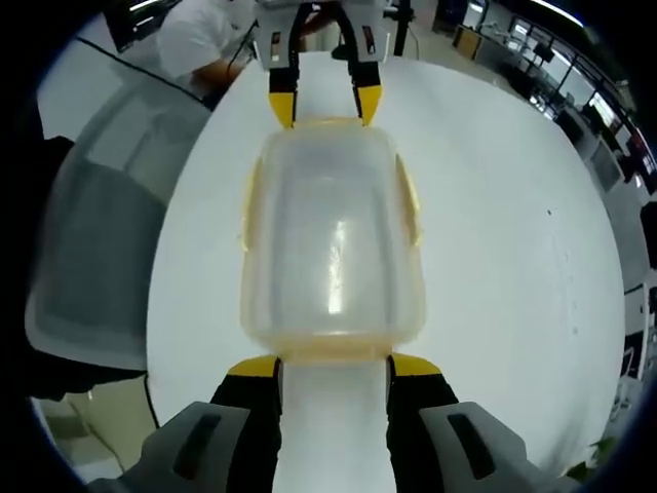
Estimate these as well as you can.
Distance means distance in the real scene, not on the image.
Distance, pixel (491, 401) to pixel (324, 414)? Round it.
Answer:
18 cm
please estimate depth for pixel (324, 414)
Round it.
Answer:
16 cm
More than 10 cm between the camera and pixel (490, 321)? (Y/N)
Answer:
Y
